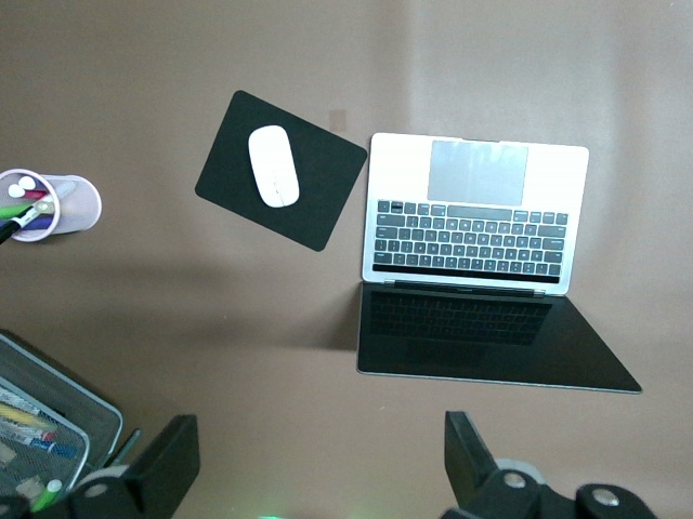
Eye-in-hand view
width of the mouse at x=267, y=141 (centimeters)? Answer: Approximately 5.8 cm
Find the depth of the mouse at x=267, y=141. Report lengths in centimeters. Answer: Approximately 57.9 cm
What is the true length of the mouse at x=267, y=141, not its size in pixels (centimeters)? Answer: Approximately 11.3 cm
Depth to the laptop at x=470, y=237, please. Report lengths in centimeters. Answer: Approximately 60.4 cm
